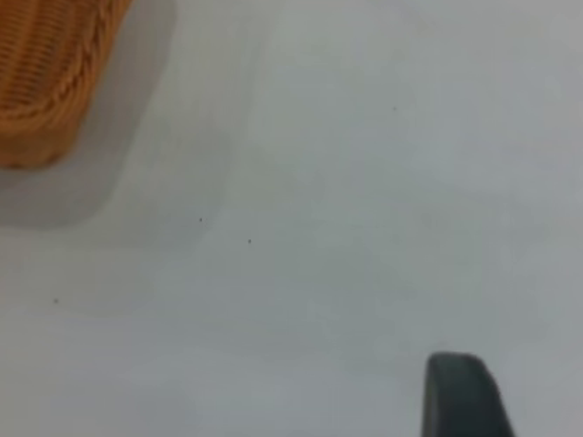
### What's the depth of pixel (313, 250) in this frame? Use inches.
18.9 inches

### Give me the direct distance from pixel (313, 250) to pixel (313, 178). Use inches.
1.9 inches

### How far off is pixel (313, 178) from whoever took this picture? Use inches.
19.9 inches

